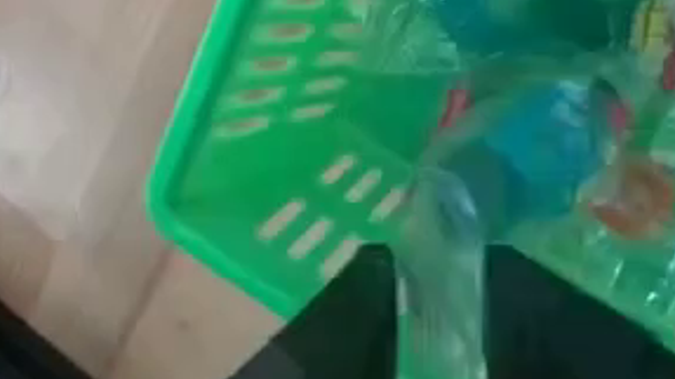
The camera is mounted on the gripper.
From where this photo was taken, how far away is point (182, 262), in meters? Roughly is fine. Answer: about 0.22 m
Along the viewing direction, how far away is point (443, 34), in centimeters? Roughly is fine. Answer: about 16 cm
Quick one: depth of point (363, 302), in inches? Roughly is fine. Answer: about 3 in
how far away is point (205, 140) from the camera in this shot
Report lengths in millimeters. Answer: about 138 mm
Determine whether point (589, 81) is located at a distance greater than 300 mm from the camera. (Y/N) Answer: N
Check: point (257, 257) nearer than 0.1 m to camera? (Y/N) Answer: N
